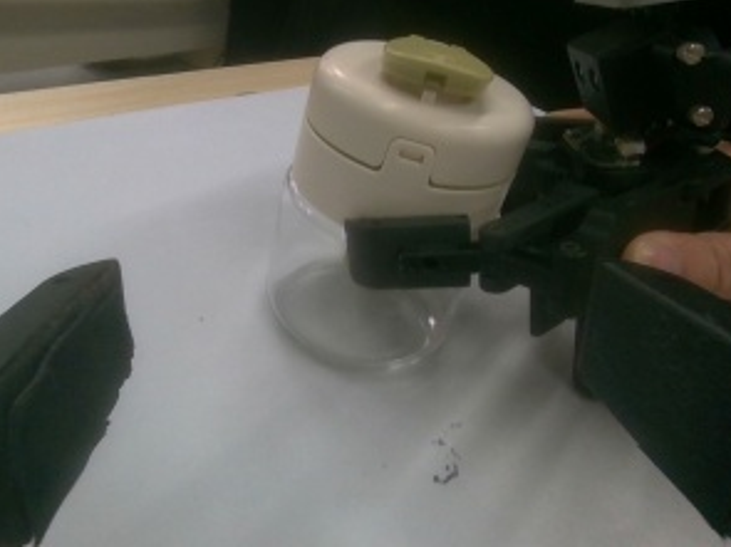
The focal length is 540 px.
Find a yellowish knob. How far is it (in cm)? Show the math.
Position in the image: (437, 63)
Edge pixels: (381, 56), (487, 84)
Size in the image = √((487 − 381)² + (84 − 56)²) = 110 px
Real size ≈ 3.3 cm
Depth = focal length × real size ÷ size in the image = 540 × 3.3 ÷ 110 = 16.2 cm
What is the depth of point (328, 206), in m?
0.184
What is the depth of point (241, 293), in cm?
25.3
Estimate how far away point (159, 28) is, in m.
1.600
